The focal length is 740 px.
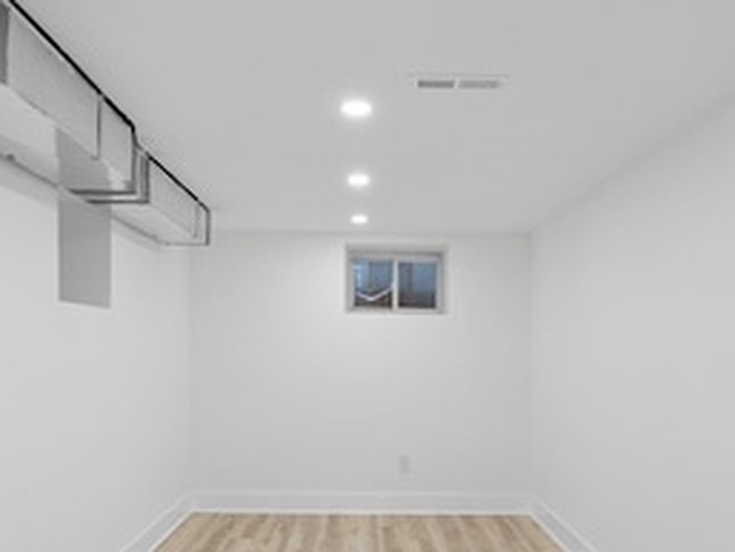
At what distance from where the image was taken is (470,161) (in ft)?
13.2

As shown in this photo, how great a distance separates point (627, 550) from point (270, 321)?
3.49m

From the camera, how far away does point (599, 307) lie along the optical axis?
463cm

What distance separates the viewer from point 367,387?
632 cm

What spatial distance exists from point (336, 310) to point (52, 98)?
4066 millimetres

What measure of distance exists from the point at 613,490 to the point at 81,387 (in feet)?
9.91

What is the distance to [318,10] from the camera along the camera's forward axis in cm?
227

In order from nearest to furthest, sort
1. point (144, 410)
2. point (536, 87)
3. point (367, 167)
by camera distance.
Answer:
point (536, 87) < point (367, 167) < point (144, 410)

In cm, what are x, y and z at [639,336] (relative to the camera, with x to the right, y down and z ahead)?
(146, 35, 396)

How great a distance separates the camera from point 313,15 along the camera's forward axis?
2.30 m

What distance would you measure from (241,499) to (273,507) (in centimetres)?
28

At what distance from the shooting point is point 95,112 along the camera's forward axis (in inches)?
114

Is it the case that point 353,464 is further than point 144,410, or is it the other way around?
point 353,464

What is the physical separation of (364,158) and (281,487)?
11.2ft

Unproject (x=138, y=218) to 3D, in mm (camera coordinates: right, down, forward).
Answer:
(-1329, -302, 4383)

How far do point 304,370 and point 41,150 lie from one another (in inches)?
149

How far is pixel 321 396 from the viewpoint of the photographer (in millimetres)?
6305

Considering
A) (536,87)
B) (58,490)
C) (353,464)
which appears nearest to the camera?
(536,87)

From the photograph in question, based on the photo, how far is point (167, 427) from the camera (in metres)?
5.54

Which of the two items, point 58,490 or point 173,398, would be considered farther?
point 173,398

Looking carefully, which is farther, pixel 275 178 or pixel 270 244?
pixel 270 244

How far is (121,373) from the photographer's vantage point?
4.50 m

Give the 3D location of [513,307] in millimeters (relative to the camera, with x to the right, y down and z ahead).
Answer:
(1258, 309, 6397)
